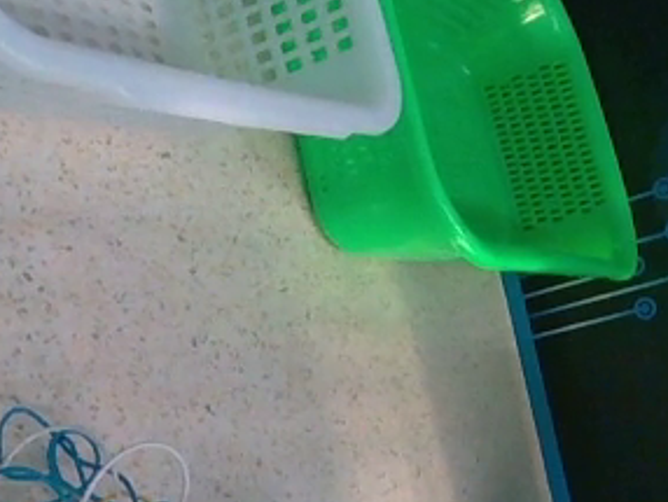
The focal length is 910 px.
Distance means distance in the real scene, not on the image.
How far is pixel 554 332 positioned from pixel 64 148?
1.736 ft

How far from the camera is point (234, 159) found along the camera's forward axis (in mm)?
504

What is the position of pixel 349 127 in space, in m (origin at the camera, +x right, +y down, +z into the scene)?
(0.006, -0.053, 0.397)

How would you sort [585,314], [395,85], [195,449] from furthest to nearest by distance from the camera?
[585,314], [395,85], [195,449]

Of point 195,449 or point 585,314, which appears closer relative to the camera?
point 195,449

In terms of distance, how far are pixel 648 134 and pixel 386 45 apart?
1.356ft

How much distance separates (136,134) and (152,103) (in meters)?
0.15

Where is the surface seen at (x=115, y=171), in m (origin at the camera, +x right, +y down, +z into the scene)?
(-0.102, -0.037, 0.420)

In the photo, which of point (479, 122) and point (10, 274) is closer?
point (10, 274)

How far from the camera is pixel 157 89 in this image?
292mm

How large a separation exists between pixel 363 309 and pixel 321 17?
0.19 metres

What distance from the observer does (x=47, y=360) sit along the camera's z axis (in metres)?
0.35

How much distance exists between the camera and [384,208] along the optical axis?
0.51 meters

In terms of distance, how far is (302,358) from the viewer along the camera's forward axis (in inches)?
19.66

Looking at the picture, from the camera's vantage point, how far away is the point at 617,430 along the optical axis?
767 mm

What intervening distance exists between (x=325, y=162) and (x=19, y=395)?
0.25 m

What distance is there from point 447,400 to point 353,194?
0.18 meters

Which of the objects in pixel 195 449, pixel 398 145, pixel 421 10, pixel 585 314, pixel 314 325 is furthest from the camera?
pixel 585 314

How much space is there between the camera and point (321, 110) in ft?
1.23

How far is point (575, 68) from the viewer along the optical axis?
0.80m

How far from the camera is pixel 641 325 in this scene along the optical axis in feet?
2.52

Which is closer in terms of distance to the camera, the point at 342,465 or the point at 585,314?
the point at 342,465

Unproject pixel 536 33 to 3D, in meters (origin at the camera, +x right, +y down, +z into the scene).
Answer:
(0.169, -0.183, 0.797)
